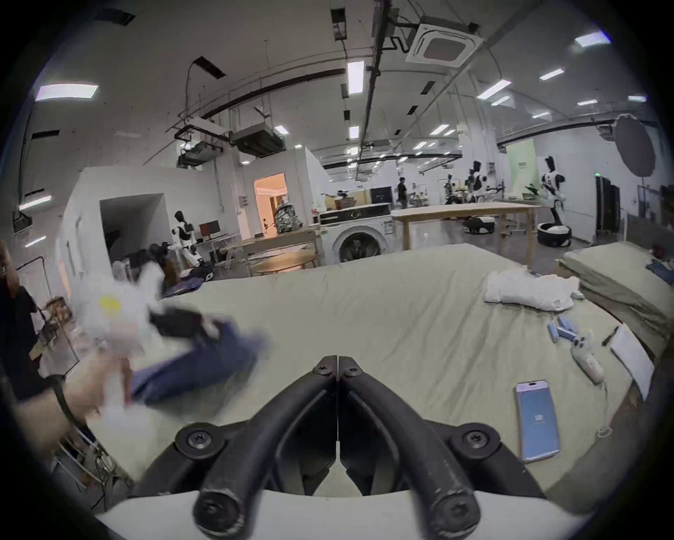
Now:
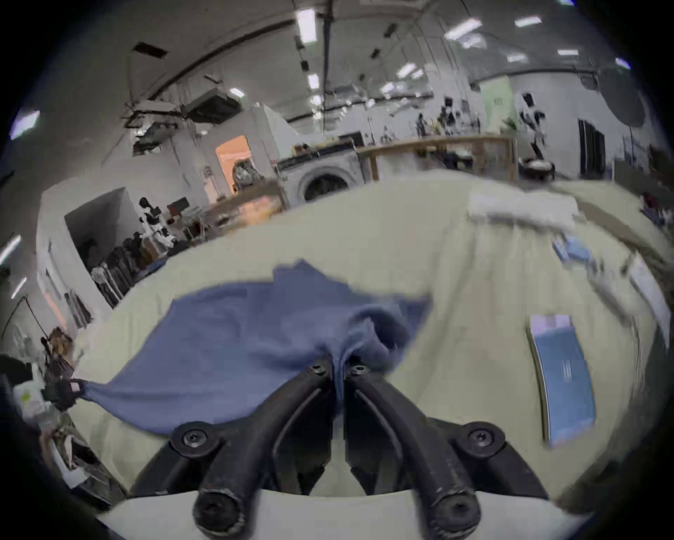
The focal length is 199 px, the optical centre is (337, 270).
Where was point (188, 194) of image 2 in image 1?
[220, 218]
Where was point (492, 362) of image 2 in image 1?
[489, 406]
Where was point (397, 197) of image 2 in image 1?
[429, 272]
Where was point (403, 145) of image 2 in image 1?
[433, 213]
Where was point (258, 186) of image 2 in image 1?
[296, 232]
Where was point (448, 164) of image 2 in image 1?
[472, 229]
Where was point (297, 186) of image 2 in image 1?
[334, 240]
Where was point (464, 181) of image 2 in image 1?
[485, 261]
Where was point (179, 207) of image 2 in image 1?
[210, 229]
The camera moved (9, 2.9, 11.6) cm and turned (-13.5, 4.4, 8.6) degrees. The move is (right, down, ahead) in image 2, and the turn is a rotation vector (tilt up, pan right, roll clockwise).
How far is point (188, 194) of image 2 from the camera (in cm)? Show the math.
Same point in image 1: (220, 218)
Lens distortion: too large to triangulate
Depth by eye ~ 479.4 cm
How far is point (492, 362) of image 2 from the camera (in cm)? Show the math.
Same point in image 1: (489, 406)
Lens distortion: too large to triangulate
Depth by eye ~ 14.8 cm
